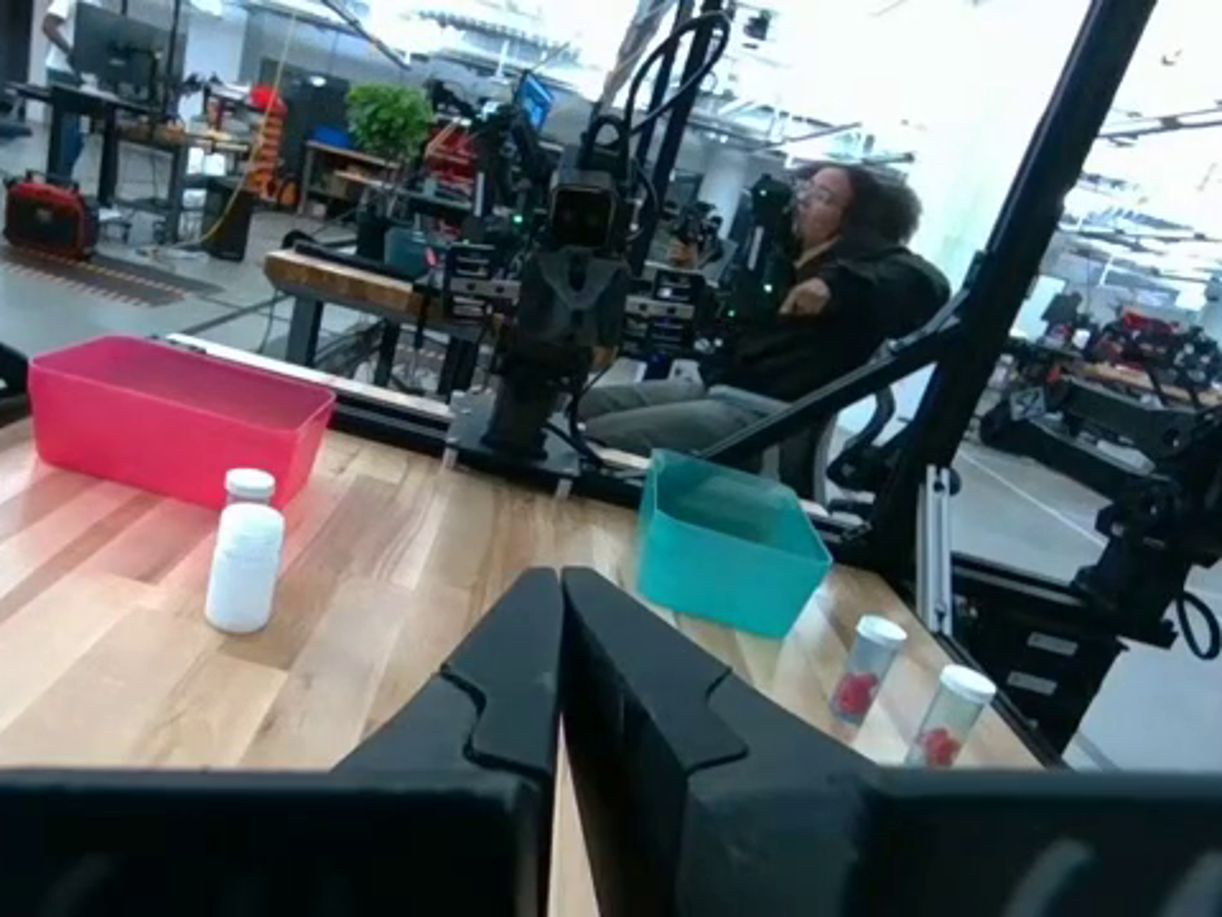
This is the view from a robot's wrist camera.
To get the white cap located at (963, 683) over to the white bottle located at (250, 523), would it have to go right or left in the image?
Left.

Based on the photo, is the white bottle narrow enough to grip with fingers that open to 15 millimetres? (Y/N)
N.

Hey, in this wrist-cam shot, is the white cap located at (963, 683) down or up from the white bottle?
Down.

